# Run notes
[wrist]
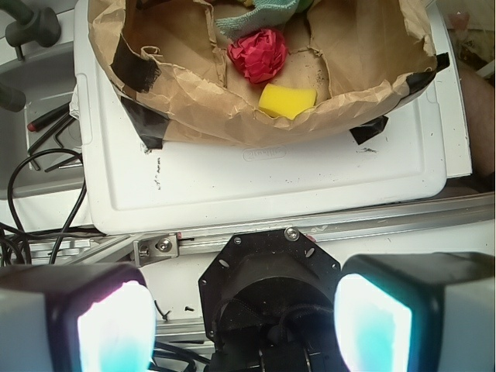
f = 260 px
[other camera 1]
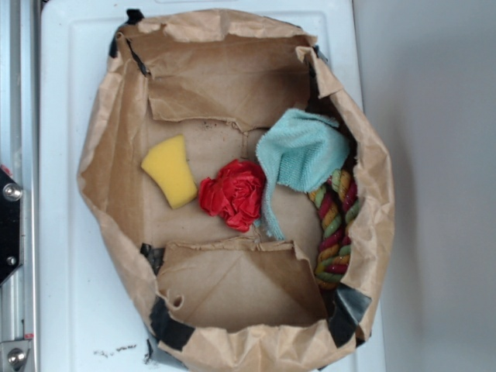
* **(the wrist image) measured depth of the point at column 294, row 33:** 11.1 in
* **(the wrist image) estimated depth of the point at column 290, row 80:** 11.0 in
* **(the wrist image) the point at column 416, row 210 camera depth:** 11.2 in
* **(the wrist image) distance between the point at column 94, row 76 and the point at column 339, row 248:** 13.8 in
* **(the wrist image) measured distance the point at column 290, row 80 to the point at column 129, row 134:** 7.5 in
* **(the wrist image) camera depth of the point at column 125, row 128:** 11.5 in
